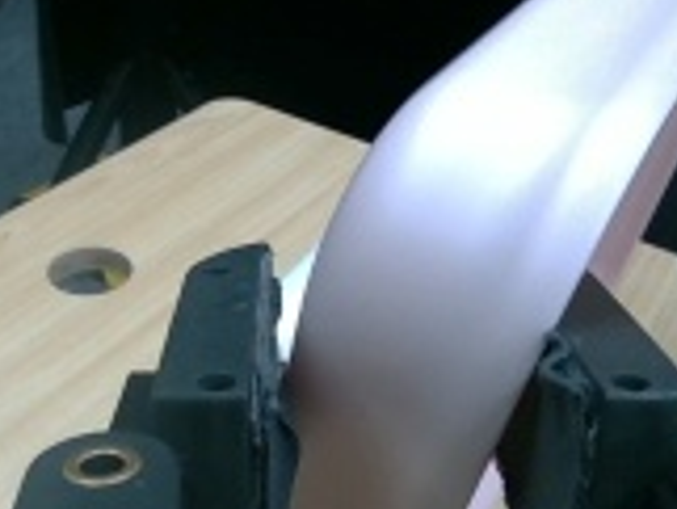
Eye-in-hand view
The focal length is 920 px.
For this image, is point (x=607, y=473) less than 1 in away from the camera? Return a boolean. False
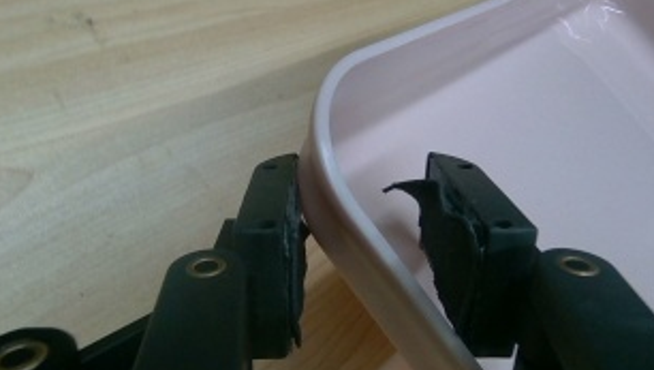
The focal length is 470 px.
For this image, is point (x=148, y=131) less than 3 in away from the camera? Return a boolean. False
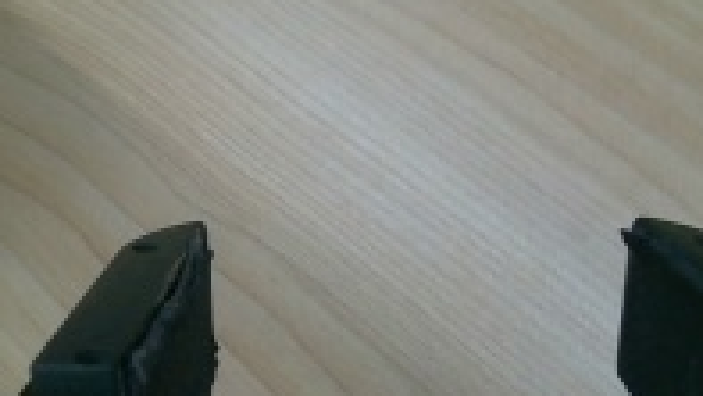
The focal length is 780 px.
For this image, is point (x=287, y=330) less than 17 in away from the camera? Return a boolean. True
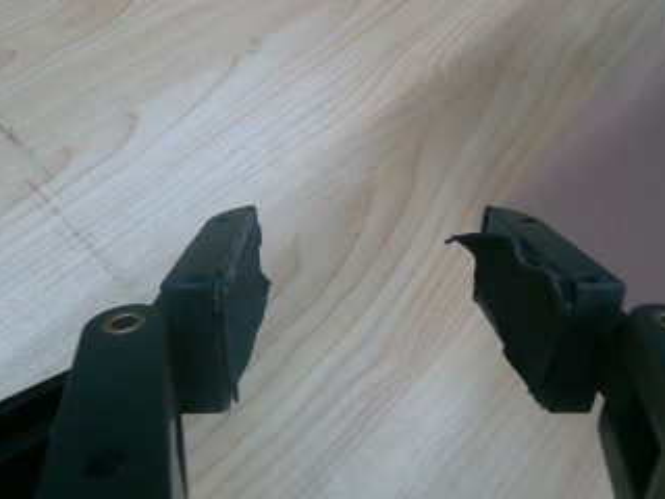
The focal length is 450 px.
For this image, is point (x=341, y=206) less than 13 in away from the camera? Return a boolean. True
